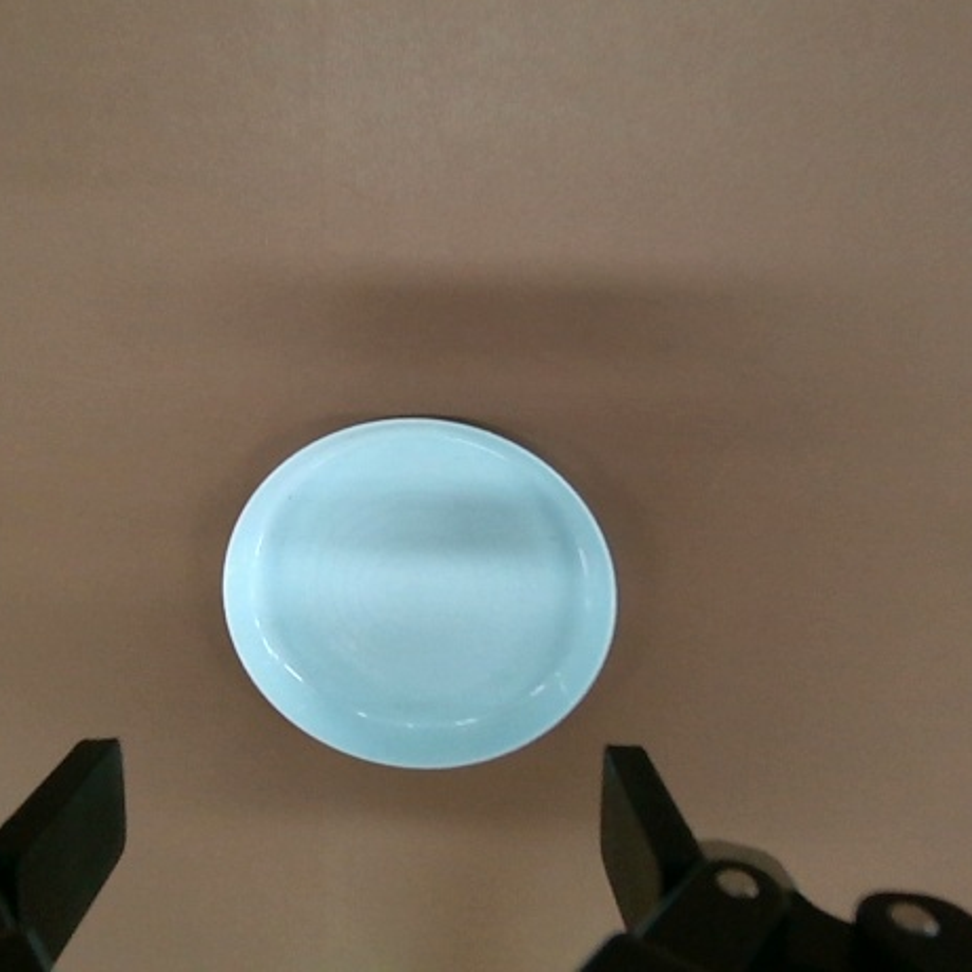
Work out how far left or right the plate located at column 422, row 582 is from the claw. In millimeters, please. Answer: 12 millimeters to the right
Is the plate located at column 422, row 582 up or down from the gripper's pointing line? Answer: down
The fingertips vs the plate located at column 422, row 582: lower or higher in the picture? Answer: lower
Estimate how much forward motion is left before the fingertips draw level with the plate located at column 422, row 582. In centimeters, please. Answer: roughly 23.2 centimeters
